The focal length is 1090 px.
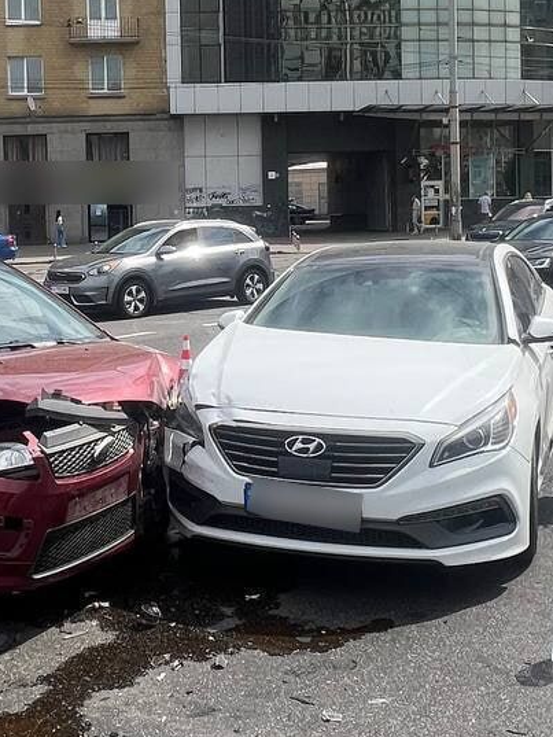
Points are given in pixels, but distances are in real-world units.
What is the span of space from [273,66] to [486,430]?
38863 millimetres

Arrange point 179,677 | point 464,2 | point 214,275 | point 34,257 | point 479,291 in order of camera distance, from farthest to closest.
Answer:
point 464,2, point 34,257, point 214,275, point 479,291, point 179,677

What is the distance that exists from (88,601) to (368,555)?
122 centimetres

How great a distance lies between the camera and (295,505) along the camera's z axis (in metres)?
4.69

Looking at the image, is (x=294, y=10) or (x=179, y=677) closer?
(x=179, y=677)

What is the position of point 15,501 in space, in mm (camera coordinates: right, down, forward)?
(-1000, 506, 4172)

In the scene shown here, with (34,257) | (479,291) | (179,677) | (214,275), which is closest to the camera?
(179,677)

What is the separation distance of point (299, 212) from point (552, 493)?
44557mm

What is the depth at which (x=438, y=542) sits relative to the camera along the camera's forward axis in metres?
4.71

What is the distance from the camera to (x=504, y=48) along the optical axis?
4466 centimetres

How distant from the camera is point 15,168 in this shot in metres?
27.5

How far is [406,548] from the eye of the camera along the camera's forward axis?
4690 millimetres

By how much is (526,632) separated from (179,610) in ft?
4.60

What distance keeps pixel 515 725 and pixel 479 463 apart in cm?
124

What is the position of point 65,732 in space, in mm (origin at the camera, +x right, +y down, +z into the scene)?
(-695, 1173, 3645)

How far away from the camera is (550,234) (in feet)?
61.2

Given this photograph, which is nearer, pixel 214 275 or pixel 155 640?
pixel 155 640

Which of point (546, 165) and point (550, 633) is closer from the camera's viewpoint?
point (550, 633)

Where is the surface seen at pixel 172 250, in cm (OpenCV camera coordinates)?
(-166, -188, 1718)

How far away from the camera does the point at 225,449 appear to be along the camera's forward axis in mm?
4873

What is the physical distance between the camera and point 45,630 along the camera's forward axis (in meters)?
4.49

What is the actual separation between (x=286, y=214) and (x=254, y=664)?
39.3 meters

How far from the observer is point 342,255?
6.87 metres
